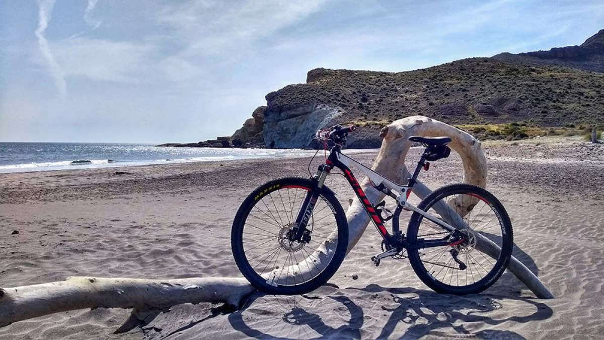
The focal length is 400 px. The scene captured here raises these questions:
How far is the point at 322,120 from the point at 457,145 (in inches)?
2270

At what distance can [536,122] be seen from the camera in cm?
4631

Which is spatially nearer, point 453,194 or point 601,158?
point 453,194

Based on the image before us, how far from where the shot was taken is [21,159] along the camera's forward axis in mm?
38250

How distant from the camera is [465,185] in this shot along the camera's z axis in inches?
157

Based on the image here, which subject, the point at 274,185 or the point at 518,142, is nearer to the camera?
the point at 274,185

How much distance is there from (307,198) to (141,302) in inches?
67.8

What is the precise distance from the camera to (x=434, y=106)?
191 feet

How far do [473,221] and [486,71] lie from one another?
7249 centimetres

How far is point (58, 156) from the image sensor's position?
44875 millimetres

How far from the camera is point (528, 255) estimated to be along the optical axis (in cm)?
559

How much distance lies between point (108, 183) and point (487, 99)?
53839 mm

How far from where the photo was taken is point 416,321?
3.24 metres

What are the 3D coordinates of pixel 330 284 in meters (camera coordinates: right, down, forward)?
(0.31, 1.23, 4.31)

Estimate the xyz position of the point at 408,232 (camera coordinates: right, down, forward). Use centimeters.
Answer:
(104, 61, 388)

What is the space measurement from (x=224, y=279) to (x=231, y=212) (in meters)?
5.47

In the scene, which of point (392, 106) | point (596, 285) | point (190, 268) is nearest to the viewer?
point (596, 285)

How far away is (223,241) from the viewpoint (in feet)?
21.7

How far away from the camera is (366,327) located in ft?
10.3

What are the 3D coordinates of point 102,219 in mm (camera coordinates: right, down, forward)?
(-4356, 1077, 8703)

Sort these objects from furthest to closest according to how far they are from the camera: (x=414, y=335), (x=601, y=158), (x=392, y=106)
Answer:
(x=392, y=106) > (x=601, y=158) > (x=414, y=335)

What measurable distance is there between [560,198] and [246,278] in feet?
29.6

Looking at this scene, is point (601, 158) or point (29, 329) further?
point (601, 158)
